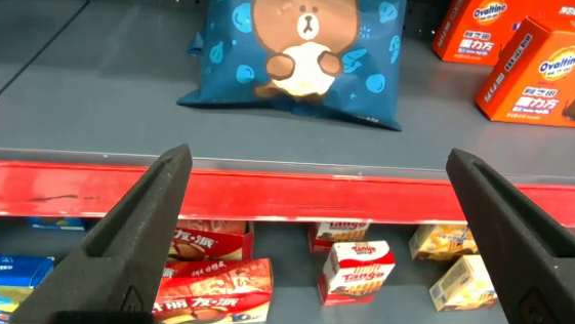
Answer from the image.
**Tell me how far into the scene the spot at (144,281) sits, measured from the camera. In m, please. Roughly is fine. Just the number.**
0.08

**Please report the distance between the lens and the spot at (489,29). In m, please. Roughly is fine. Just the number.**
0.45

**What is the true 3D distance from the spot at (2,314) to the spot at (458,78) in m? Roughly is fine. Just the number.**
0.74

**Relative to the camera, is the spot at (573,166) nearer than the spot at (297,170)?**
no

**For this image, is the camera closer to the spot at (458,78) or not, when compared with the spot at (240,93)?**
no

**distance camera the spot at (2,314)
In m, please. Roughly is fine. Just the number.**
0.51

**How far is the spot at (240,93) away from the spot at (573,166) in m? Roughly is fine. Just the number.**
0.33

